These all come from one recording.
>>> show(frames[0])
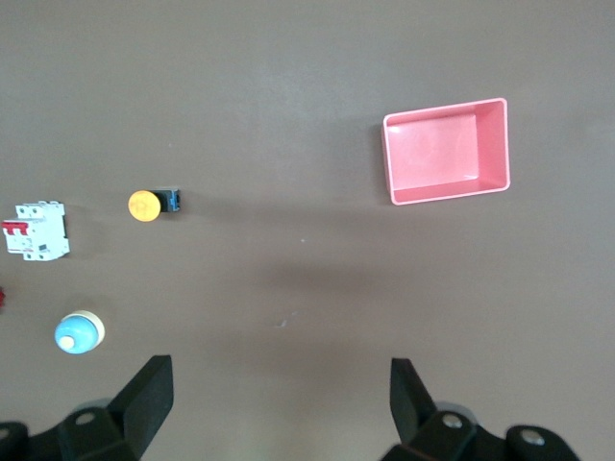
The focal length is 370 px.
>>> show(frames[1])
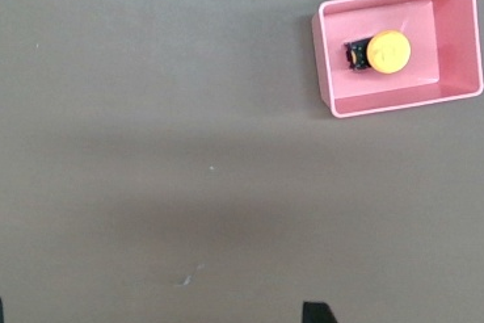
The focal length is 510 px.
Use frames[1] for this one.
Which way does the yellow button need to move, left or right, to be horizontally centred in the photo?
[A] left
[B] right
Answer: [A] left
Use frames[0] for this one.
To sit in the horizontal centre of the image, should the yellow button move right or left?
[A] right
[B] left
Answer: [A] right
